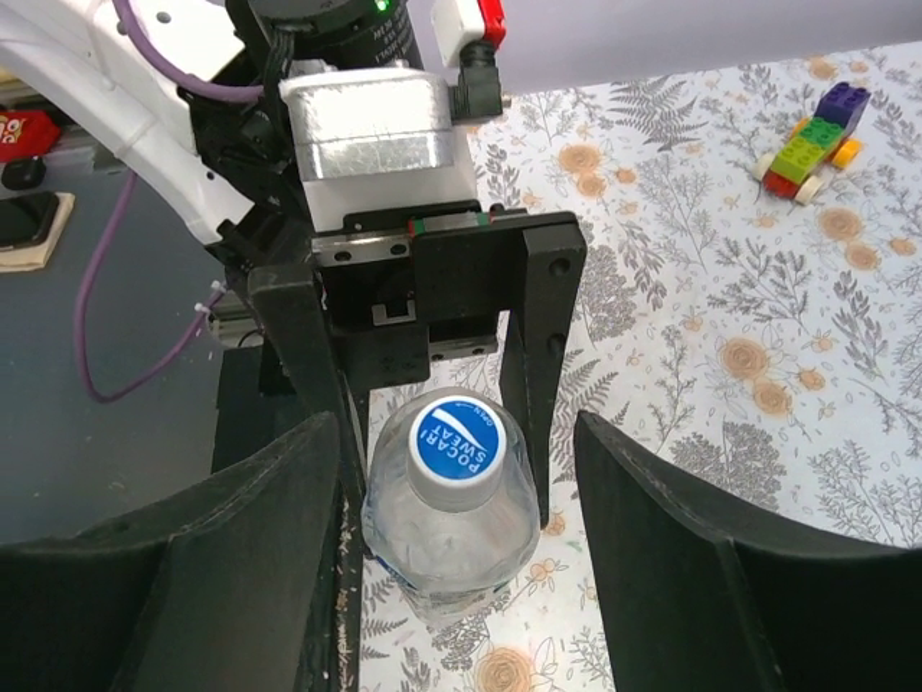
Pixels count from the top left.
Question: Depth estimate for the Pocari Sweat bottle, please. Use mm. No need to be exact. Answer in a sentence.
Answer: The Pocari Sweat bottle sits about 182 mm away.

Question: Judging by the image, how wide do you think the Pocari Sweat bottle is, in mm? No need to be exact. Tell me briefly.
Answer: Looks like 66 mm.

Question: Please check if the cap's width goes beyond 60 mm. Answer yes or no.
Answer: No.

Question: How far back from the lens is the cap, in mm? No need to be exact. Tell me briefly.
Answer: Somewhere near 168 mm.

